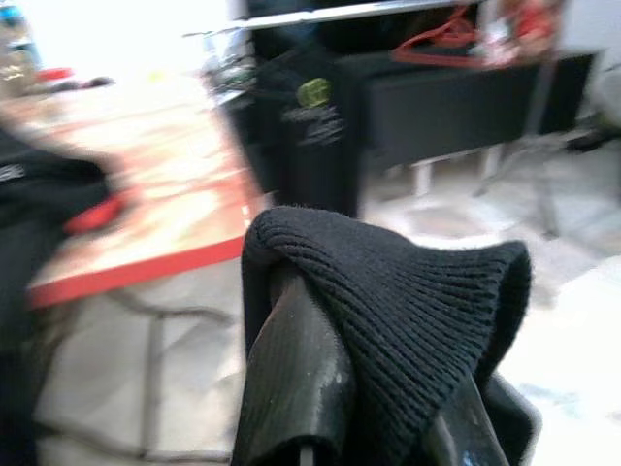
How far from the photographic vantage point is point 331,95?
1057 millimetres

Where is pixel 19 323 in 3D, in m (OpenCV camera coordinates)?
(-0.186, 0.058, 0.245)

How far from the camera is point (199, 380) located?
3.343 ft

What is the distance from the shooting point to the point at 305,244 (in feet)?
0.244

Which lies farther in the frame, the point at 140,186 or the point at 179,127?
the point at 179,127

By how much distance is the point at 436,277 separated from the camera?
0.066 m

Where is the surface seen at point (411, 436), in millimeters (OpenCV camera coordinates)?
(14, 29, 55)

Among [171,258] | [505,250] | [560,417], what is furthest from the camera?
[560,417]

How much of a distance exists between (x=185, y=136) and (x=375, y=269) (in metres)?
0.468

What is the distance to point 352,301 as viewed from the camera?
0.202 ft

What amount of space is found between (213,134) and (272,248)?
1.426ft

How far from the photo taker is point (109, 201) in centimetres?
31.1

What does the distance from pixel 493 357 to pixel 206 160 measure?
379 mm

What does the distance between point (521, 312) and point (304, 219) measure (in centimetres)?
4.4

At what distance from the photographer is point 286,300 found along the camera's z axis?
0.071 metres

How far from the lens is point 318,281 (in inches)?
2.62

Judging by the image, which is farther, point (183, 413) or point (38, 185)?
point (183, 413)

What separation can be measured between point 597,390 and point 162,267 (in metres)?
1.100

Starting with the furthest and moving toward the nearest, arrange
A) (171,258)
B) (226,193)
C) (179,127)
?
1. (179,127)
2. (226,193)
3. (171,258)

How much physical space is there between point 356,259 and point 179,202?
28.2 cm

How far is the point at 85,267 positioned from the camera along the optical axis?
0.850ft

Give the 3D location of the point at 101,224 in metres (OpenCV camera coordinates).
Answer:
(-0.163, -0.005, 0.297)
